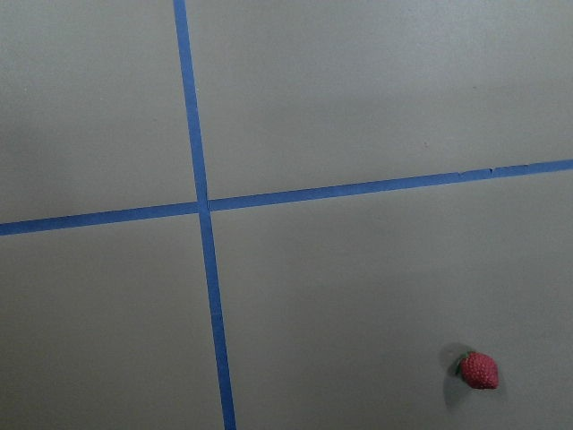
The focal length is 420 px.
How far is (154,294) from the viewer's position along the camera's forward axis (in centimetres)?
35.8

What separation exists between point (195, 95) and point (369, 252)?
207mm

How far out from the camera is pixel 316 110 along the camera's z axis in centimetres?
37.3

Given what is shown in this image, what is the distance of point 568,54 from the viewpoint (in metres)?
0.397

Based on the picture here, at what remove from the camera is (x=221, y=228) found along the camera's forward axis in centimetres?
36.4

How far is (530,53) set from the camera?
393 millimetres

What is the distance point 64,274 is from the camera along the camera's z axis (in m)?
0.351

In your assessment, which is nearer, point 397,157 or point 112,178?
point 112,178

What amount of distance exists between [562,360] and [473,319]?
3.92 inches

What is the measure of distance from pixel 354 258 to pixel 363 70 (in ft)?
0.559

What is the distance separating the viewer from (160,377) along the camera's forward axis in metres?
0.358

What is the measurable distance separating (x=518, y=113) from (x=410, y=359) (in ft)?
0.825

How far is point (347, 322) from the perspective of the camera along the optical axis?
374 mm

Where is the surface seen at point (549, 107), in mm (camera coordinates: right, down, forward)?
(249, -105, 394)

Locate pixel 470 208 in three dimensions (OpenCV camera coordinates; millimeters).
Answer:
(170, -8, 386)

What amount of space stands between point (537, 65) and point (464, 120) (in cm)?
9.2

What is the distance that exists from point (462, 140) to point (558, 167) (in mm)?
99

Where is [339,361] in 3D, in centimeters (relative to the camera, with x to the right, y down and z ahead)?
(4.7, 12.9, 37.3)

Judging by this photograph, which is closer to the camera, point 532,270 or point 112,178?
point 112,178

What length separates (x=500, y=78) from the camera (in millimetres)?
390
